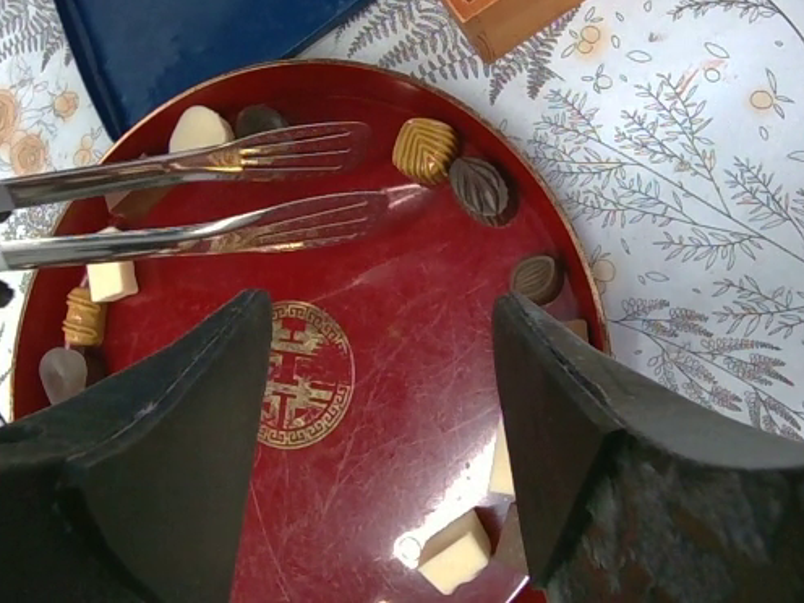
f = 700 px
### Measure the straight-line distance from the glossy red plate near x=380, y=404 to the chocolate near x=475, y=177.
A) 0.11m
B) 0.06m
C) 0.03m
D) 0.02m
A) 0.11m

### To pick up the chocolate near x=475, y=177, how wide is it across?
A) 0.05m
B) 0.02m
B) 0.02m

